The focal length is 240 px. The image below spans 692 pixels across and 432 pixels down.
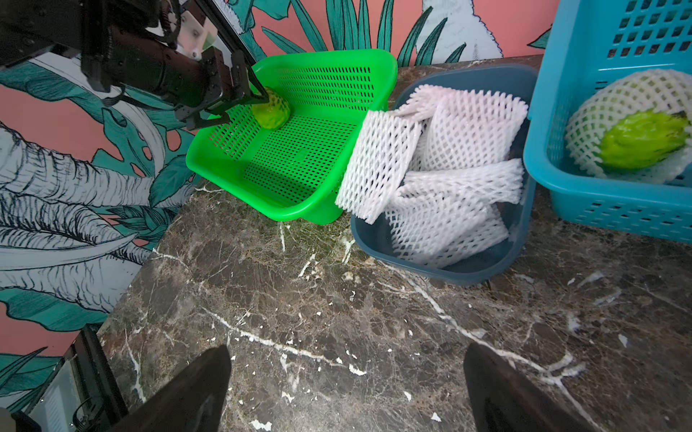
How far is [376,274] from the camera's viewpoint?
308 mm

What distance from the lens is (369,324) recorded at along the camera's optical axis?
0.28 meters

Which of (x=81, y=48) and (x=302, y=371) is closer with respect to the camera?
(x=81, y=48)

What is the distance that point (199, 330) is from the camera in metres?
0.39

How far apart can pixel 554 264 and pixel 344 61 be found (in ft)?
1.19

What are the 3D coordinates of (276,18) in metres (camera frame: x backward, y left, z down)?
(-0.526, 0.144, -0.412)

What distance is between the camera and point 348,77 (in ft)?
1.28

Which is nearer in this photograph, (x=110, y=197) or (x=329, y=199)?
(x=329, y=199)

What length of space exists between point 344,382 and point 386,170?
0.22m

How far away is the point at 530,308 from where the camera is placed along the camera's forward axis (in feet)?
0.76

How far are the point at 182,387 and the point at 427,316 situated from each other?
243 mm

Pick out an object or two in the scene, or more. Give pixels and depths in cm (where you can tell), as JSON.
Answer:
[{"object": "grey-blue tub", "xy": [467, 272]}, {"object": "blue basket", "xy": [606, 213], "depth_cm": 19.9}, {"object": "bare marble tabletop", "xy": [337, 299], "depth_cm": 31.5}]

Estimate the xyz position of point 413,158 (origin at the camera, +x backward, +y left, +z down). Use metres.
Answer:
(-0.269, -0.078, -0.065)

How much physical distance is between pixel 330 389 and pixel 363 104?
1.269ft

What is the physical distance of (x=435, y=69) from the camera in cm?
41.4

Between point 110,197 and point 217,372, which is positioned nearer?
point 217,372

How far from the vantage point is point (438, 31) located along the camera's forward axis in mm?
400

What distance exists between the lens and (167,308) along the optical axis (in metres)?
0.45
